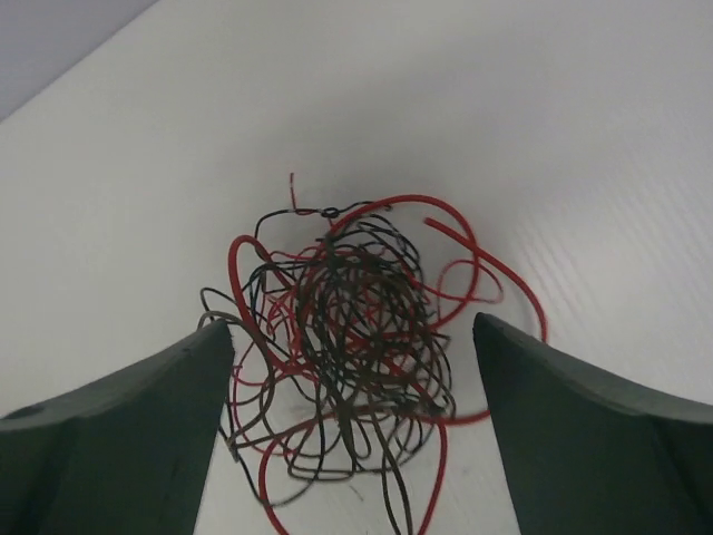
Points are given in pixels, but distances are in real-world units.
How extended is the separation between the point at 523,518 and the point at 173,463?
0.285 feet

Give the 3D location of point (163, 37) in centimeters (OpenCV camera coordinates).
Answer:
(-12.4, -15.1, 27.9)

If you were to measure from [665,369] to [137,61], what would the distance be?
0.37m

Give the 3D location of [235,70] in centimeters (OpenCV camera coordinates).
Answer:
(-7.6, -12.6, 27.2)

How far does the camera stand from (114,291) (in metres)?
0.30

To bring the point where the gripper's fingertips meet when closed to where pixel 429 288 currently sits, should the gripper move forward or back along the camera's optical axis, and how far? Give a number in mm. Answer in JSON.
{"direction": "forward", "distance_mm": 106}

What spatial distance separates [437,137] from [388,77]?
1.83 inches

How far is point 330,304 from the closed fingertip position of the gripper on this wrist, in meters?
0.09

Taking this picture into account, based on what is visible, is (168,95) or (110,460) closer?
(110,460)

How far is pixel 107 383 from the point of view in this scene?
0.294 feet

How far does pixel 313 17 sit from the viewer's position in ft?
0.86

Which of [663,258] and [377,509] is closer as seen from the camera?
[663,258]

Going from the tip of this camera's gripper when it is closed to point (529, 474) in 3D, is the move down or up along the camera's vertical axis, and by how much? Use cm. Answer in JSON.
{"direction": "down", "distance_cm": 3.1}

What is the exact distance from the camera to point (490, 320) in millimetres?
135

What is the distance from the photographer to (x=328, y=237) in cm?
25.8

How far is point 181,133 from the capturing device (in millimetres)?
282

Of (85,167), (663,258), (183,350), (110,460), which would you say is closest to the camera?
(110,460)

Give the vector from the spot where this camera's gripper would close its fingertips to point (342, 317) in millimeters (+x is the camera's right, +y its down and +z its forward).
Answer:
(-6, 7, 84)

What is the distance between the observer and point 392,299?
0.24 meters

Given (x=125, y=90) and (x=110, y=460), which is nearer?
(x=110, y=460)

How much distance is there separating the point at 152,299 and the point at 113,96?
13.8 cm

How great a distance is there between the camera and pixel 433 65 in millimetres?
252

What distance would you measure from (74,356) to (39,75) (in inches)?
7.36

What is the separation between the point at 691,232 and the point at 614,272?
44 mm

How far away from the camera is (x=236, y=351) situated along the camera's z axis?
0.926 feet

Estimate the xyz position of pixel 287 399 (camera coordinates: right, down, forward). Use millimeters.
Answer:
(-43, 82, 276)

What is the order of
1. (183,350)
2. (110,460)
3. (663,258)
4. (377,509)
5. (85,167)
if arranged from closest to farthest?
(110,460)
(183,350)
(663,258)
(377,509)
(85,167)
